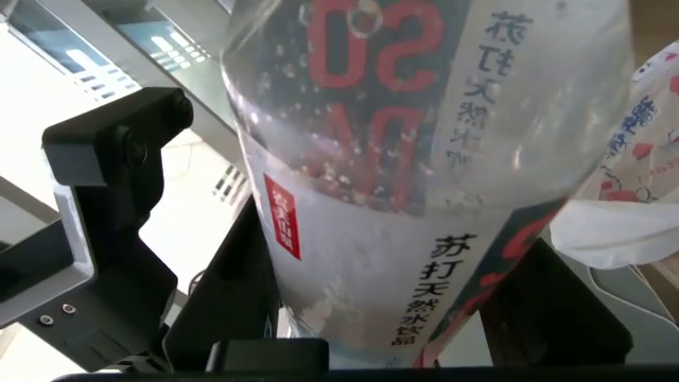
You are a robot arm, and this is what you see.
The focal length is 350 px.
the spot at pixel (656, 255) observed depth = 0.433 m.
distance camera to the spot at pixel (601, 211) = 0.465 m.
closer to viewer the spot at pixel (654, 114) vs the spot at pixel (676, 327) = The spot at pixel (654, 114).
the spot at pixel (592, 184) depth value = 0.552 m.
